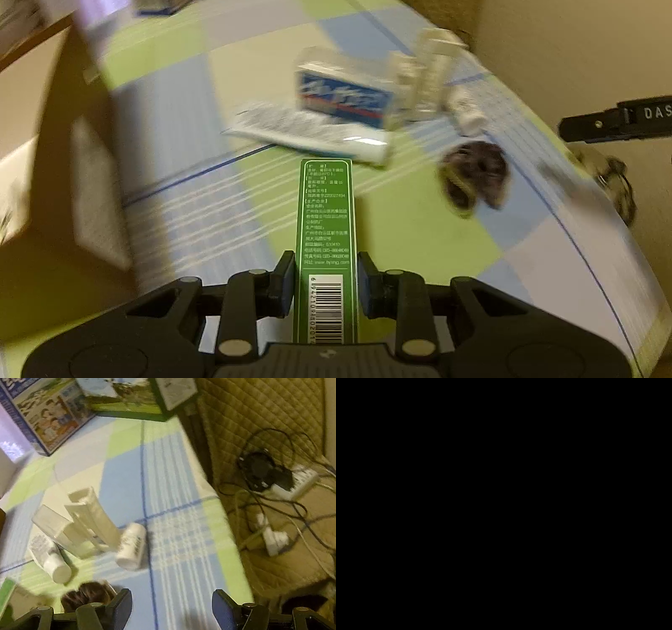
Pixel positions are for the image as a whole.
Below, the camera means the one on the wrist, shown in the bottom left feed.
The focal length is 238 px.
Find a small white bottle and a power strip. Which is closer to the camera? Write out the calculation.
Small white bottle: at (132, 549), depth ≈ 25.0 cm
Power strip: at (295, 483), depth ≈ 61.1 cm
Compare the depths: 25.0 < 61.1
Closer to the camera: small white bottle
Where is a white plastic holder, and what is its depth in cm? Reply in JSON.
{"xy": [91, 516], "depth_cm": 23.8}
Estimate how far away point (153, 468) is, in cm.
35.4
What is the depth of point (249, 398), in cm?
54.0
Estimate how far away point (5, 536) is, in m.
0.40
